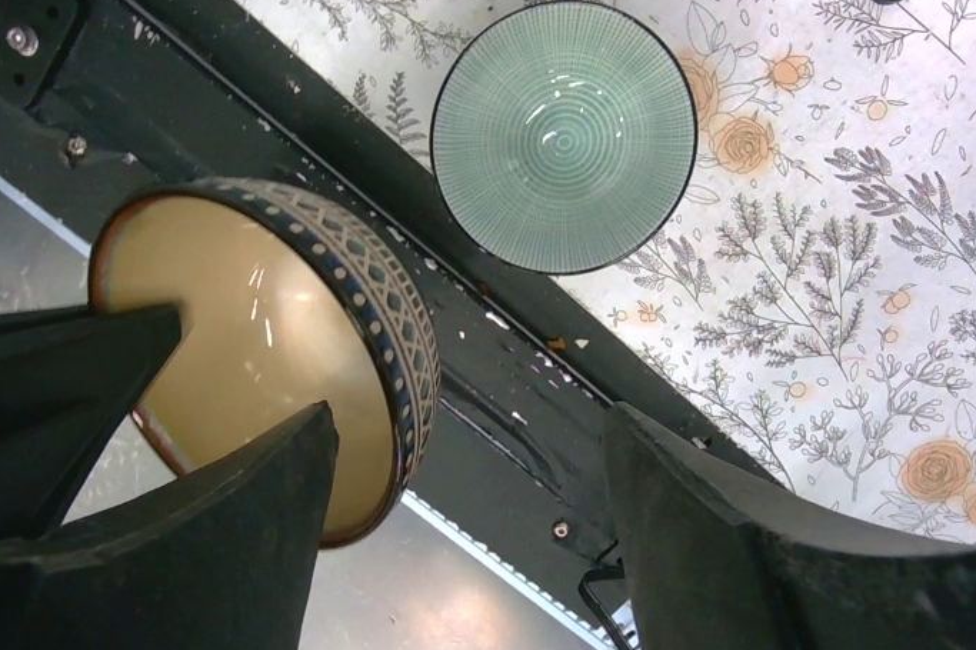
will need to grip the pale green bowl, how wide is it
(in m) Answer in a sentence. Measured across, the pale green bowl comes to 0.111 meters.
